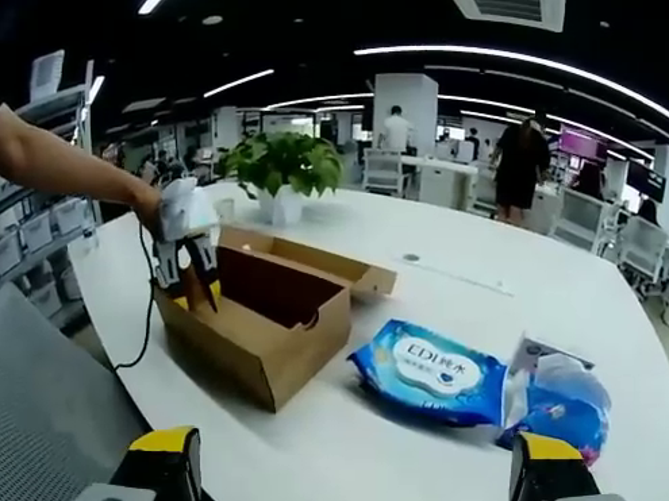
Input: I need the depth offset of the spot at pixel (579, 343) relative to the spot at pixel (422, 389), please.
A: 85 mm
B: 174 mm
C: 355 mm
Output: A
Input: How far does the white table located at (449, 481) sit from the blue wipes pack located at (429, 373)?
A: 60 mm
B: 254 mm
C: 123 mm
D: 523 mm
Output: C
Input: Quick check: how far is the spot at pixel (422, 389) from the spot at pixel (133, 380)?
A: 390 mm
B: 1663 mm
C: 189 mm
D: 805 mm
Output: A
